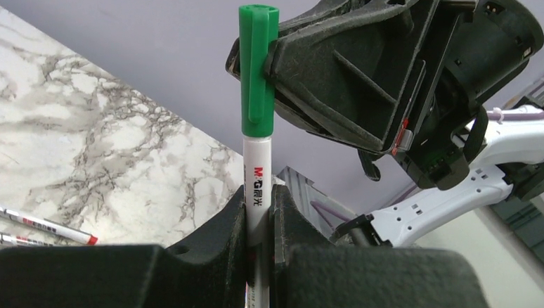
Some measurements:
I'd like the distance from the camera to the green pen cap near column 257, row 72.
[A] 9 cm
[B] 4 cm
[C] 2 cm
[A] 9 cm
What depth does the camera see pixel column 210, row 83 at?
[A] 33 cm
[B] 121 cm
[C] 17 cm
[D] 63 cm
[D] 63 cm
How far is the white-barrelled pen near column 257, row 182 from me, looking through this camera?
[A] 4 cm
[B] 11 cm
[C] 7 cm
[D] 17 cm
[B] 11 cm
Estimate the distance from the camera to pixel column 44, row 138.
[A] 38 cm
[B] 63 cm
[A] 38 cm
Tell me how far it is between pixel column 192, row 80 and the white-barrelled pen near column 257, row 182.
[A] 89 cm
[B] 57 cm
[C] 139 cm
[B] 57 cm
What's the straight distance from pixel column 280, row 145 over to the green pen cap near column 257, row 72?
[A] 100 cm
[B] 40 cm
[C] 63 cm
[C] 63 cm
Give me the direct distance from pixel column 44, row 138 to pixel column 313, row 50.
[A] 20 cm
[B] 41 cm
[B] 41 cm
